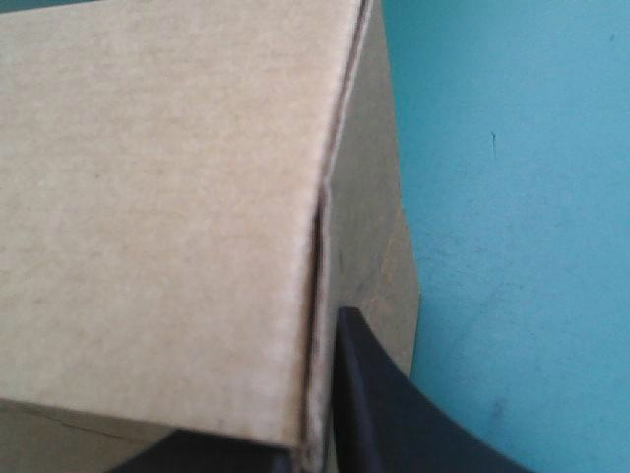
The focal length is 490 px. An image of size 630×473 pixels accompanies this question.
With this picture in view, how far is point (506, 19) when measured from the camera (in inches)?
11.27

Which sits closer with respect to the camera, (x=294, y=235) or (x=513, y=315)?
(x=294, y=235)

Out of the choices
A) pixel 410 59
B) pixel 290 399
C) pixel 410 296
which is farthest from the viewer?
pixel 410 59

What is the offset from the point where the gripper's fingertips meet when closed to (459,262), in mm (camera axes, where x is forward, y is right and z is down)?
(124, 72, -7)

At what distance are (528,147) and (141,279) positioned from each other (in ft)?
0.762

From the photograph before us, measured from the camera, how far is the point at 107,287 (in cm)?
7.7

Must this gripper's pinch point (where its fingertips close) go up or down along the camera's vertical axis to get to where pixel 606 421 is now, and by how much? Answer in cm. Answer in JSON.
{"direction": "down", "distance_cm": 5.5}

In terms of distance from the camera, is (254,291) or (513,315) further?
(513,315)

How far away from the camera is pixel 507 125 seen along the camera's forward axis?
0.866 feet

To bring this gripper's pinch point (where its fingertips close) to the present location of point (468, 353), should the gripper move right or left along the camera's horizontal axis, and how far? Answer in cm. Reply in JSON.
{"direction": "right", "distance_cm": 7.1}

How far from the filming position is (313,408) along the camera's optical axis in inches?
2.62

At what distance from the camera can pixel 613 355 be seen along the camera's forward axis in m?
0.213

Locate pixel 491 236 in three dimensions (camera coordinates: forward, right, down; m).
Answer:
(0.246, 0.090, 0.011)

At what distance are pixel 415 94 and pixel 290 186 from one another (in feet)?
0.749

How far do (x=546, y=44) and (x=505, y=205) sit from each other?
0.098 meters

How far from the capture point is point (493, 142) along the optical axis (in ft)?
0.865

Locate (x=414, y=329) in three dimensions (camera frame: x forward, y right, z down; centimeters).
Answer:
(23.3, 4.8, 5.5)

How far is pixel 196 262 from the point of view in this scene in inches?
2.96

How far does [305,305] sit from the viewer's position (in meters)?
0.070

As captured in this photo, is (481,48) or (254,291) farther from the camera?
(481,48)

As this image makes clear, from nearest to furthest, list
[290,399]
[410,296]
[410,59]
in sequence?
[290,399], [410,296], [410,59]

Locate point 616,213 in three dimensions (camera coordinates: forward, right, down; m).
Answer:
(0.233, 0.144, 0.000)

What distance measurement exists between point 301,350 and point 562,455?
0.193 meters

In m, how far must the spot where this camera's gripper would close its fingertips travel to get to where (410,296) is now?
0.097

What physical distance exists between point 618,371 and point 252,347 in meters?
0.206

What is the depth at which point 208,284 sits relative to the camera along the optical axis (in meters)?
0.073

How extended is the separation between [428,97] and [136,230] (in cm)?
23.6
